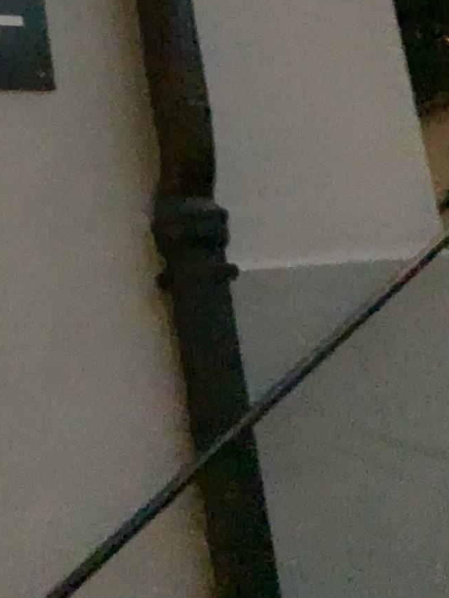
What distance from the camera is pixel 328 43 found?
225 centimetres

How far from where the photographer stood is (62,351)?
1.83 m

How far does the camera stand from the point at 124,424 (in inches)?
73.9

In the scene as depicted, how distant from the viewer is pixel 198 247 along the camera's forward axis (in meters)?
1.94

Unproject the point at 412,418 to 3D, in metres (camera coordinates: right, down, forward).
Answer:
(0.34, 0.22, 2.13)

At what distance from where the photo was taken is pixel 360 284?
213 centimetres

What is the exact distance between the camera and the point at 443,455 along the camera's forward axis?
84.6 inches

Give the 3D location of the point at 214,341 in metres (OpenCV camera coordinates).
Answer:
(-0.02, 0.07, 1.88)

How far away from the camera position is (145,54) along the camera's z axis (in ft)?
6.50

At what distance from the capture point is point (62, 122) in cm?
191

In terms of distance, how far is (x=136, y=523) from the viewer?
1843 mm

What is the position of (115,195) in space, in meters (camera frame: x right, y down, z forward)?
(-0.19, -0.18, 1.93)
